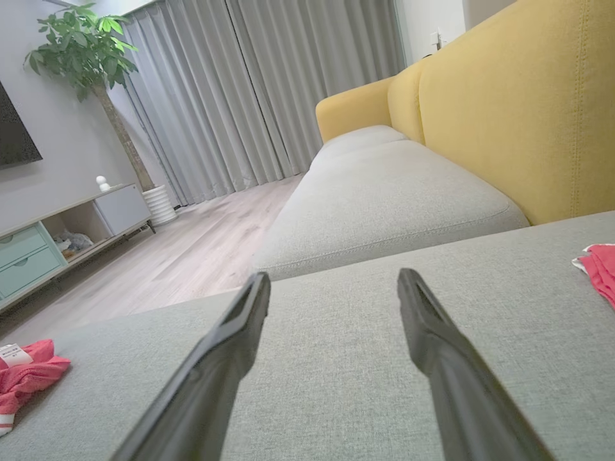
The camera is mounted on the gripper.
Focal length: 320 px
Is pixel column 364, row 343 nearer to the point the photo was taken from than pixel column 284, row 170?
Yes.
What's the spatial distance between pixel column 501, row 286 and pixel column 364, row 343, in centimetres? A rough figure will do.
14 cm.
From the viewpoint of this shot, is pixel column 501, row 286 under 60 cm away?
Yes.
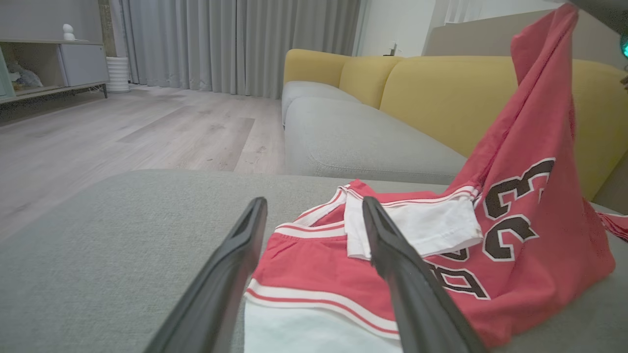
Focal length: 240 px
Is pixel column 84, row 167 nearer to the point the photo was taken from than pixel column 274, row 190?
No.
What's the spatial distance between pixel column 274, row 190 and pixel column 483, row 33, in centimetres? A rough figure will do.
148 cm.
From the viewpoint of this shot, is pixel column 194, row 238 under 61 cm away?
Yes.
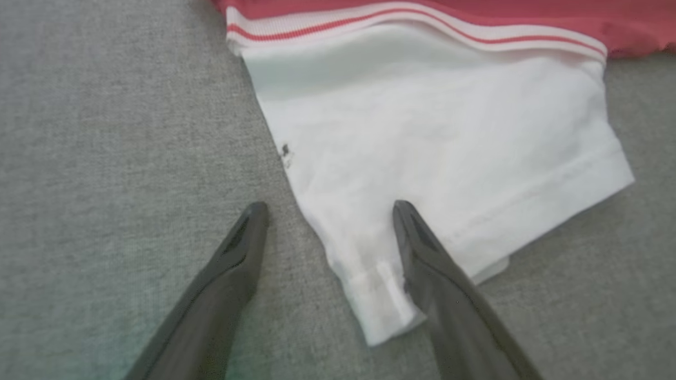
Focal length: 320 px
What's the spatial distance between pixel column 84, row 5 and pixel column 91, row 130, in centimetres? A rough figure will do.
6 cm.
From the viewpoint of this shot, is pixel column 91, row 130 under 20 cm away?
Yes.
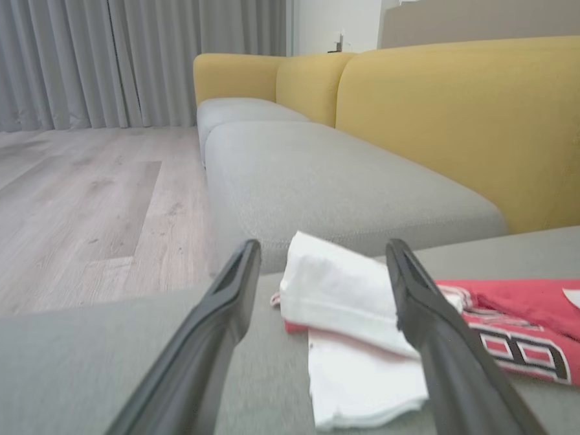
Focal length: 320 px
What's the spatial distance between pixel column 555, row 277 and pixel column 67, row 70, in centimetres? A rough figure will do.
367 cm.
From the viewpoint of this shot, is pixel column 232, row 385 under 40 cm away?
Yes.
